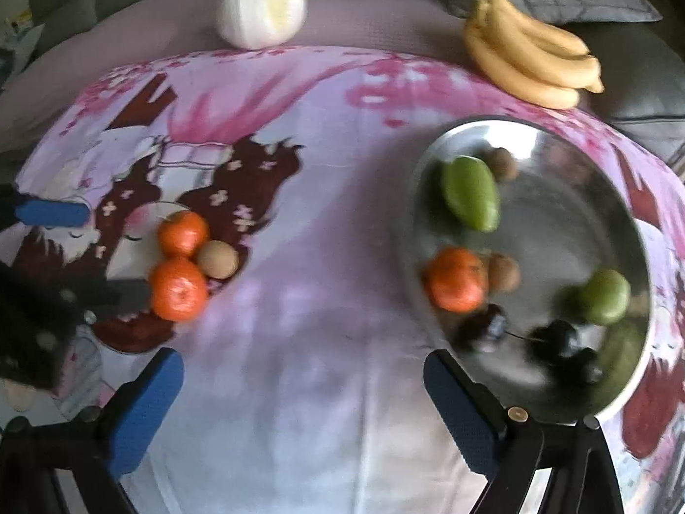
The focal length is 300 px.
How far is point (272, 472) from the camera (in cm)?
14.7
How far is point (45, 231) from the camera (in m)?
0.233
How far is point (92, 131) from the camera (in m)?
0.289
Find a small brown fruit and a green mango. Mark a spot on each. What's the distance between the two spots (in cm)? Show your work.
Small brown fruit: at (217, 259), depth ≈ 19.1 cm
Green mango: at (468, 186), depth ≈ 17.0 cm
Gap in the image plane ≈ 16.9 cm
Depth gap = 19.1 - 17.0 = 2.1 cm
Straight-line distance = sqrt(gap in the image plane^2 + depth gap^2) = sqrt(16.9^2 + 2.1^2) = 17.0 cm
